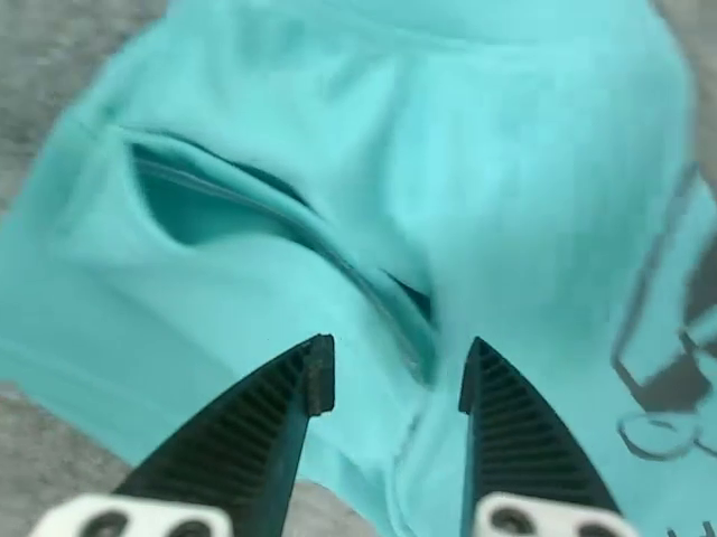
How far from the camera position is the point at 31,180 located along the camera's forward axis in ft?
0.48

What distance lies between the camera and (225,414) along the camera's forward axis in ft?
0.32

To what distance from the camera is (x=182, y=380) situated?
17.8cm

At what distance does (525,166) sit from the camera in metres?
0.14

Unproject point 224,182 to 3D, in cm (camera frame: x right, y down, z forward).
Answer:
(-4.0, -2.4, 13.8)

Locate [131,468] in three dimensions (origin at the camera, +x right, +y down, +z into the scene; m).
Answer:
(-0.093, 0.078, 0.199)

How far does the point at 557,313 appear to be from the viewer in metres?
0.16

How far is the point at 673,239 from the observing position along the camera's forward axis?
0.474 feet

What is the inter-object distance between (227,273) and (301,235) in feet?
0.08

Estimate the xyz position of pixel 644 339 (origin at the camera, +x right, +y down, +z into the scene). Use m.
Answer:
(0.086, 0.022, 0.158)

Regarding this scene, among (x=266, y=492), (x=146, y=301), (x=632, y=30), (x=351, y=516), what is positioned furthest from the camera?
(x=351, y=516)

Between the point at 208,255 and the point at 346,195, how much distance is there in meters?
0.04

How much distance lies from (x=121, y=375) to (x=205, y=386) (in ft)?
0.10

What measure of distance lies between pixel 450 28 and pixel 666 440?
155 mm

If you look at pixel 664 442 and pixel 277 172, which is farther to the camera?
pixel 664 442

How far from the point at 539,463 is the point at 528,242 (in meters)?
0.07

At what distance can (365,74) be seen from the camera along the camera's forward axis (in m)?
0.13

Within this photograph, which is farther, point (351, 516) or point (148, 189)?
point (351, 516)

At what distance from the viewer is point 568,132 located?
0.436 feet

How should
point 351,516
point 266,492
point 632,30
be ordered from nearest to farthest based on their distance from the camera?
point 266,492, point 632,30, point 351,516

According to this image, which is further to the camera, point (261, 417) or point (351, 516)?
point (351, 516)

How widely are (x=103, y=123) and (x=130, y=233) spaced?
0.098 ft

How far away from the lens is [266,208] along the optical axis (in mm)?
142
